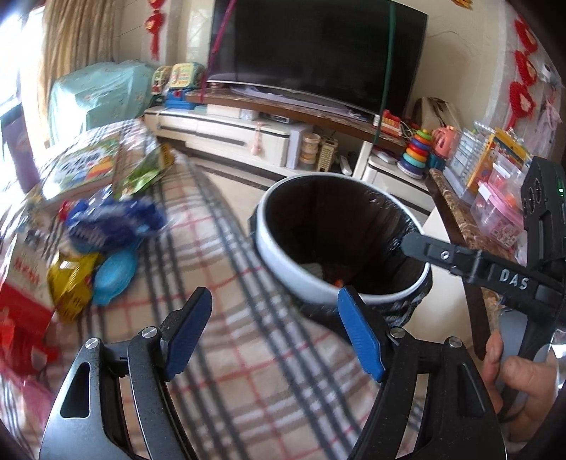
<question>What is the Euclidean distance between point (178, 353) and the bin seen at (283, 262), in mm?</question>
<answer>117 mm</answer>
<question>For this image, is the camera closer to point (331, 230) or not, when compared with point (323, 159)? (Y/N)</question>
<answer>Y</answer>
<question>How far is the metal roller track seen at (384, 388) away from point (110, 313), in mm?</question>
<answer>not visible</answer>
<question>Does this frame include the plaid blanket? (Y/N)</question>
<answer>Y</answer>
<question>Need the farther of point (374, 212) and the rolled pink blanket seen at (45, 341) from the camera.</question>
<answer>rolled pink blanket not visible</answer>
